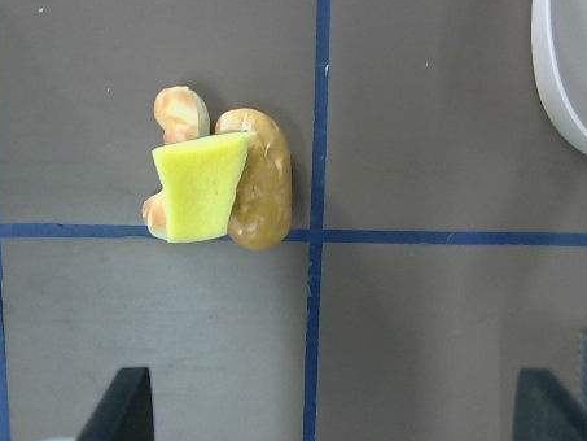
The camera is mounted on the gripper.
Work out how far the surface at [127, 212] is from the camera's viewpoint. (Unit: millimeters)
442 mm

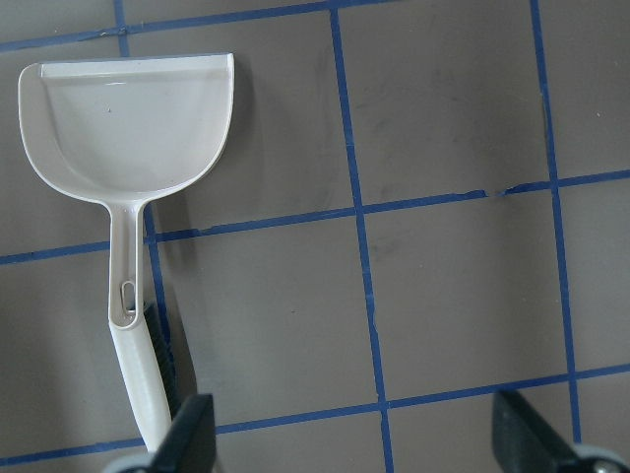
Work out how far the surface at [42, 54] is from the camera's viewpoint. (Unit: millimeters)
510 mm

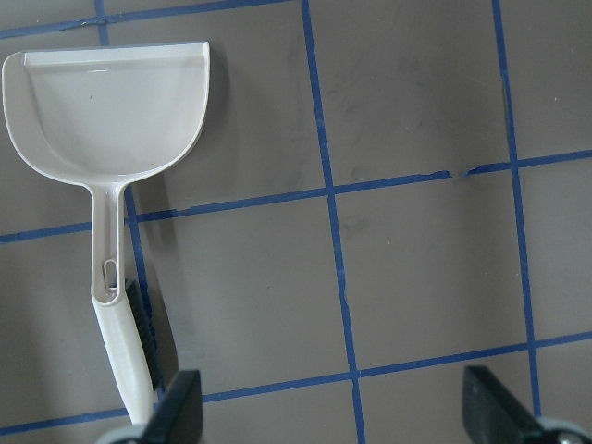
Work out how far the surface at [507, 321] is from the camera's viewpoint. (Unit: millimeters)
557 mm

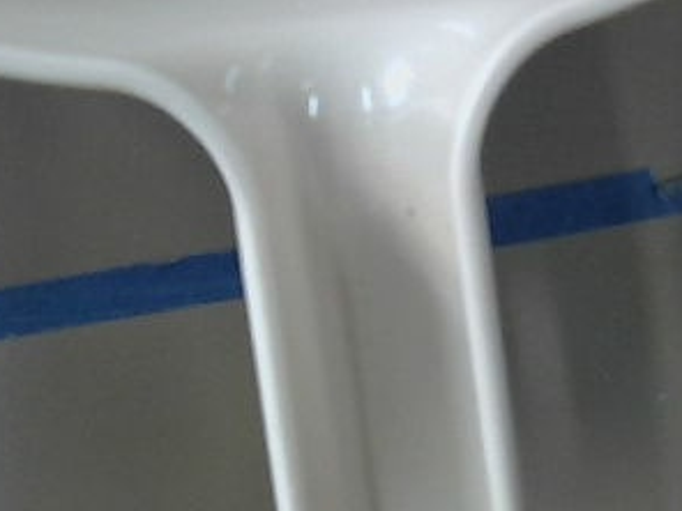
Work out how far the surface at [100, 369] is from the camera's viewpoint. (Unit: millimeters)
203 mm

